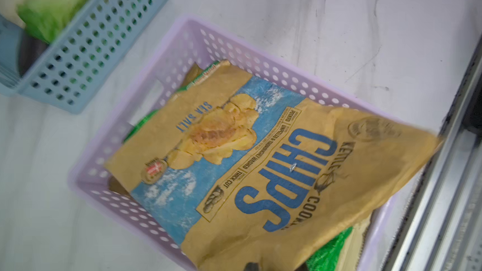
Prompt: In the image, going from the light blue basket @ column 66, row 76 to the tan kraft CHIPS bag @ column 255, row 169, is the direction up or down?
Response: down

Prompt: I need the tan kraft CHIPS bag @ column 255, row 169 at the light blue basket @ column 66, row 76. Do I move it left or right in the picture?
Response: left

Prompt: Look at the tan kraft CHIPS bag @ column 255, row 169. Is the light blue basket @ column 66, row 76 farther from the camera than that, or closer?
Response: farther

